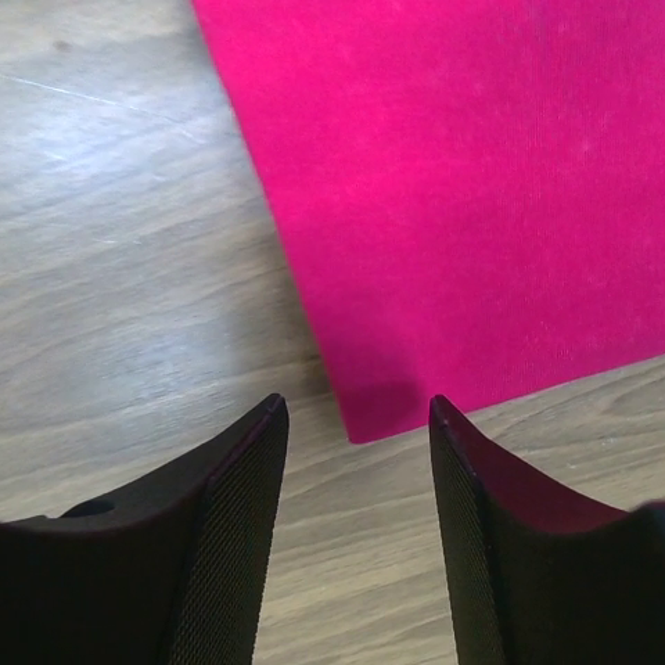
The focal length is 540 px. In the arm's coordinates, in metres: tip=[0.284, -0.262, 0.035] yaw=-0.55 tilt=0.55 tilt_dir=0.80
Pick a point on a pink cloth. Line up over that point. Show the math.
Pink cloth: pixel (535, 194)
Going straight down, the gripper lands at: (350, 384)
Offset right in the image ≈ 0.052 m
Offset up in the image ≈ 0.055 m
Image right, in the arm's axes = (cos(yaw), sin(yaw)) = (cos(-0.55), sin(-0.55)) = (0.853, -0.523)
Image up, in the arm's axes = (-sin(yaw), cos(yaw)) = (0.523, 0.853)
Move = offset right · image right + offset up · image up = 0.052 · (0.853, -0.523) + 0.055 · (0.523, 0.853) = (0.073, 0.020) m
Target = tip + move = (0.284, -0.262) + (0.073, 0.020) = (0.357, -0.242) m
Length of the move = √(0.073² + 0.020²) = 0.076 m
Lined up before moving (within 0.02 m)? 0.076 ≥ 0.02, so no
